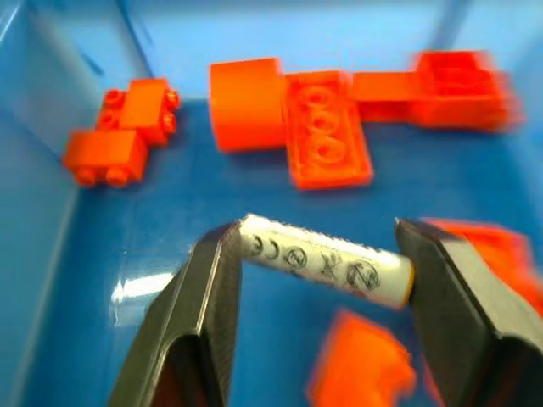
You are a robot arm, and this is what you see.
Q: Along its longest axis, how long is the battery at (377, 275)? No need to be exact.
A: ~5 cm
